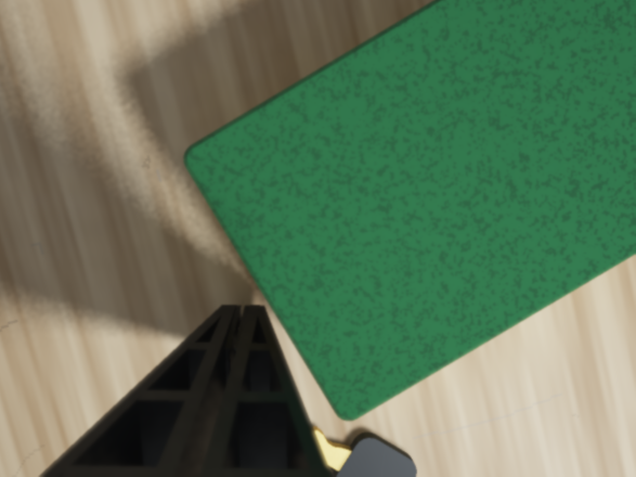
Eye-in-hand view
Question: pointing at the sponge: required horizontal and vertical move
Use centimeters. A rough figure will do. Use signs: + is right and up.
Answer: 4, 5

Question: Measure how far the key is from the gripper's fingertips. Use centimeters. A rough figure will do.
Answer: 5

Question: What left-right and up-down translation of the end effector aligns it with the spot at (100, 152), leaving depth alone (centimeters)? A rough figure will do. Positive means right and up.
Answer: -4, 5

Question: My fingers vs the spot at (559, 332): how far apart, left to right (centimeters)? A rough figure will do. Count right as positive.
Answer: 9

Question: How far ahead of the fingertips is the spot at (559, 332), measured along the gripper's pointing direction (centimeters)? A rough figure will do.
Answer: 1

